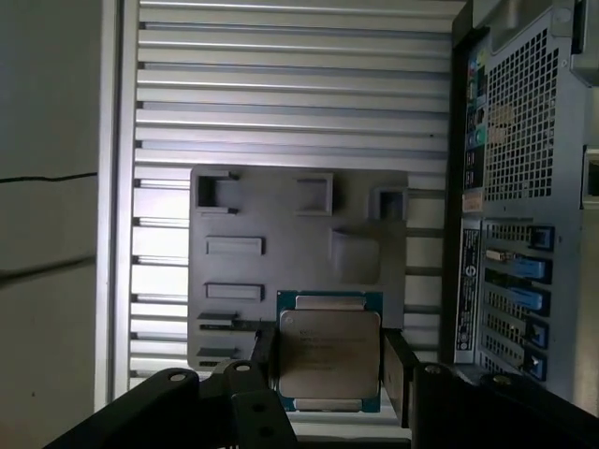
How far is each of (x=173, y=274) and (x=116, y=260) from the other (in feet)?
0.202

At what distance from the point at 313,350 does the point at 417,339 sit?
25.9 centimetres

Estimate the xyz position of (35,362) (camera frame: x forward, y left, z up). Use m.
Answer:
(1.236, 0.897, -0.452)

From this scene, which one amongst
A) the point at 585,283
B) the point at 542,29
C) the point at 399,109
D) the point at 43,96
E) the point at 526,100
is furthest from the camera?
the point at 43,96

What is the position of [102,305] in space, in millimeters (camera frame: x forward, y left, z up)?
(380, 205, -79)

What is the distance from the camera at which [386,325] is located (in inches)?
14.78

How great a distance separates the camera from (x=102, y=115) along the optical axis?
373 millimetres

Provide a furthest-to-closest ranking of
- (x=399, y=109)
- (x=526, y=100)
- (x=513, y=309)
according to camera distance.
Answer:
(x=399, y=109), (x=513, y=309), (x=526, y=100)

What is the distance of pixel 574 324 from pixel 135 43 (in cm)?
43.6

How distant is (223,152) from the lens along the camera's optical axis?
14.77 inches

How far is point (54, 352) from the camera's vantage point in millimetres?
1232

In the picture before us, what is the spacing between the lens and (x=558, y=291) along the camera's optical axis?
0.720ft

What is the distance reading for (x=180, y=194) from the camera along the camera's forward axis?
1.238 feet

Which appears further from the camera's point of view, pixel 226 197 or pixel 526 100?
pixel 226 197

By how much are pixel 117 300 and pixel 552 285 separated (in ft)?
1.250

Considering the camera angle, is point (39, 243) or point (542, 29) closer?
point (542, 29)

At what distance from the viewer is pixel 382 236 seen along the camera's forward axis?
371 mm

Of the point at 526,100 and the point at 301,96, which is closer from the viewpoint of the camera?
the point at 526,100

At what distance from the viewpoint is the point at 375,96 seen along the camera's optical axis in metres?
0.371

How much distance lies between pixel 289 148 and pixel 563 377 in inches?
11.21

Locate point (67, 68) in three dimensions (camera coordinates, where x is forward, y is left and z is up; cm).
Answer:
(119.4, 75.9, 52.3)

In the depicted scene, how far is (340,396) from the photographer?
0.157 metres

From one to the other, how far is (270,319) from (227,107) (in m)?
0.218
